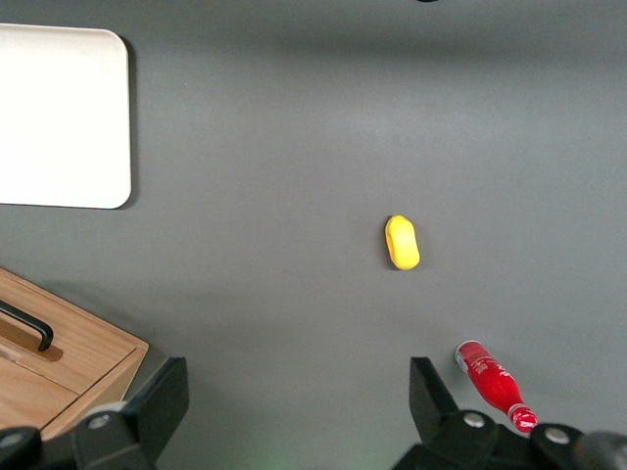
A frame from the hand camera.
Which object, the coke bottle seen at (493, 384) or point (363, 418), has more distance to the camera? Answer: point (363, 418)
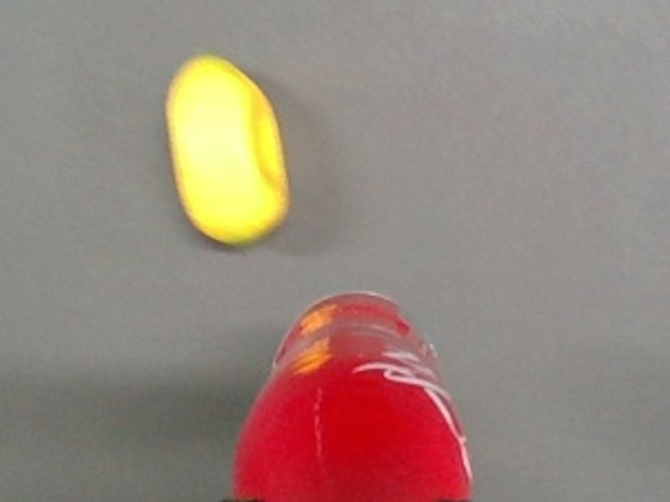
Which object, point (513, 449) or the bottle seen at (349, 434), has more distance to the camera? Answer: point (513, 449)
